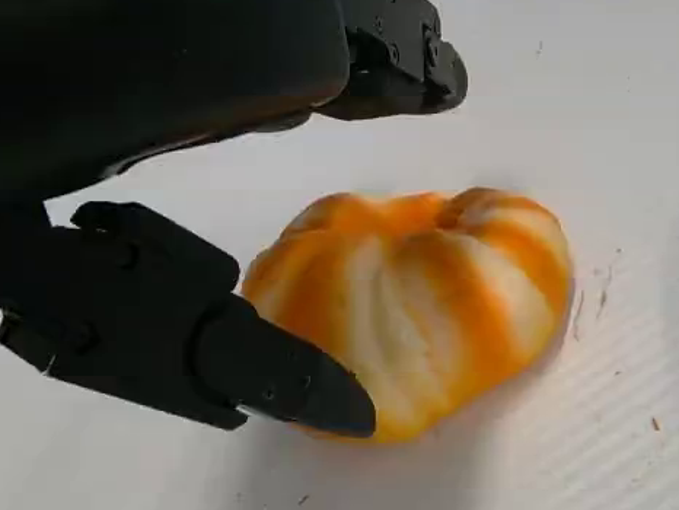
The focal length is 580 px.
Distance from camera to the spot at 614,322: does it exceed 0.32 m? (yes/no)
No.

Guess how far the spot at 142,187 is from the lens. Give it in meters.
0.358

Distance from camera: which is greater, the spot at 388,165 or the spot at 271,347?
spot at 388,165

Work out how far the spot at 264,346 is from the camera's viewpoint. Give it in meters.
0.108

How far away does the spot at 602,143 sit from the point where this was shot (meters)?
0.228

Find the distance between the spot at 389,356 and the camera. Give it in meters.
0.152

